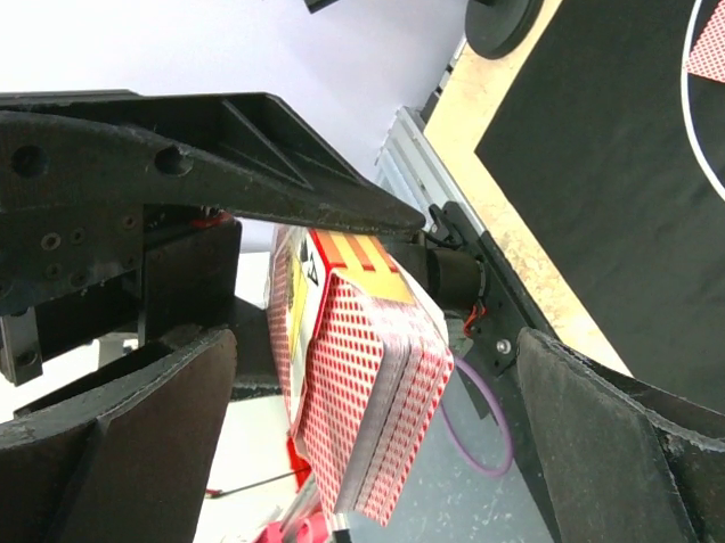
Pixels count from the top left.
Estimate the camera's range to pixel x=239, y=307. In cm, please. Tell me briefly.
22.2 cm.

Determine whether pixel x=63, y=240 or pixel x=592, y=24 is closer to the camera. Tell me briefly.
Looks like pixel x=63, y=240.

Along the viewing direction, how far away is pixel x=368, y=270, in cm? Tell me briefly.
Pixel x=368, y=270 sits about 13.4 cm away.

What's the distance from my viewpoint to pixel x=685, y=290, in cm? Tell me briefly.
I'd say 32.7 cm.

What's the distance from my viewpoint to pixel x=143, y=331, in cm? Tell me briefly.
Close to 19.2 cm.

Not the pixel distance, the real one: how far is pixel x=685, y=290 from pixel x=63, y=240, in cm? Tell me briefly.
About 35.7 cm, straight-line.

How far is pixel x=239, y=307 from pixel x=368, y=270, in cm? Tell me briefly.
About 10.6 cm, straight-line.

